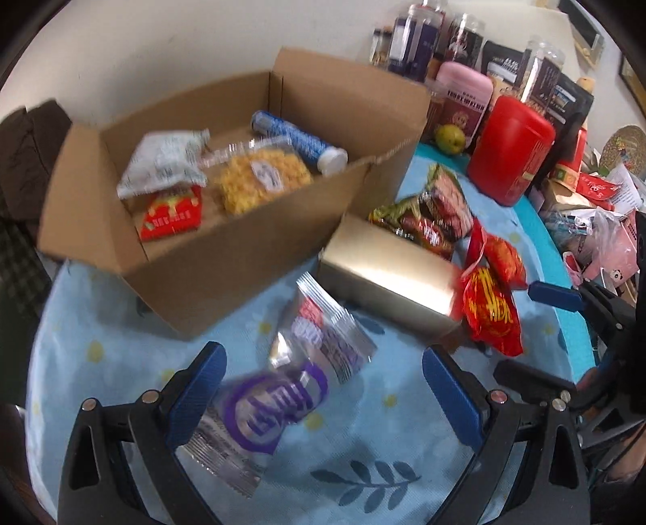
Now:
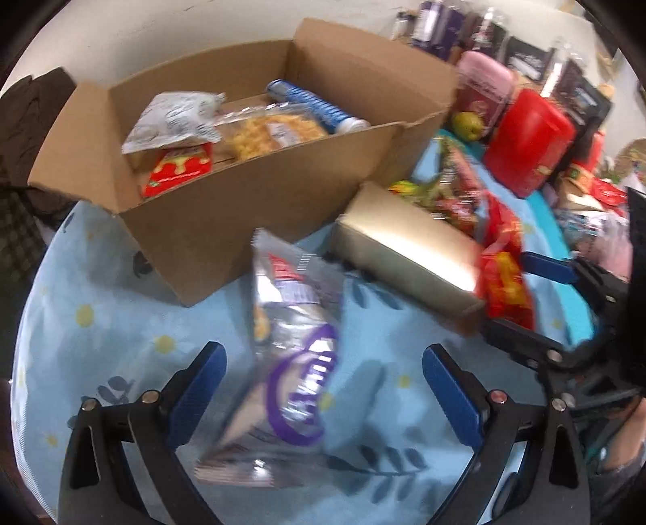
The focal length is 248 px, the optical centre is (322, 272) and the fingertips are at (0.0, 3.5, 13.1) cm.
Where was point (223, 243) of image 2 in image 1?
[216, 286]
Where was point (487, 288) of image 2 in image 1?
[467, 308]
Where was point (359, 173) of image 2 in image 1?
[338, 208]
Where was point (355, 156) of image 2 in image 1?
[333, 195]
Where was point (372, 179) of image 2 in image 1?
[350, 211]
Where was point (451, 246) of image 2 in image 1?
[429, 272]
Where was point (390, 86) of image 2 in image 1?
[367, 113]
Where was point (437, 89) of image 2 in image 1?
[413, 113]
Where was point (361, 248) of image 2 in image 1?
[343, 281]
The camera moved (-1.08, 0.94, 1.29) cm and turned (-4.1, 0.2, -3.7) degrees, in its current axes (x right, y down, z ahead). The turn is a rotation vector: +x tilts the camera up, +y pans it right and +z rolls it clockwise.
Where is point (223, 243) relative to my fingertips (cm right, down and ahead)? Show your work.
Same point in image 1: (216, 286)
Lens distortion: too large to triangulate
Depth by eye ≈ 11.1 cm
Right of the camera ≈ -4.7 cm
Down from the camera ≈ -1.4 cm
From the fingertips = (right, down, depth) - fingertips = (-4.7, -1.4, 11.1) - (0.0, 3.5, 13.1) = (-4.7, -4.9, -2.0) cm
Between the fingers? no
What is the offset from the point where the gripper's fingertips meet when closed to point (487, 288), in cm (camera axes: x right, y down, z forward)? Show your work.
Same point in image 1: (467, 308)
Lens distortion: too large to triangulate
Depth by eye ≈ 12.7 cm
Right of the camera ≈ 10.1 cm
Down from the camera ≈ 1.0 cm
From the fingertips = (right, down, depth) - fingertips = (10.1, 1.0, 12.7) - (0.0, 3.5, 13.1) = (10.1, -2.5, -0.4) cm
Between the fingers? no
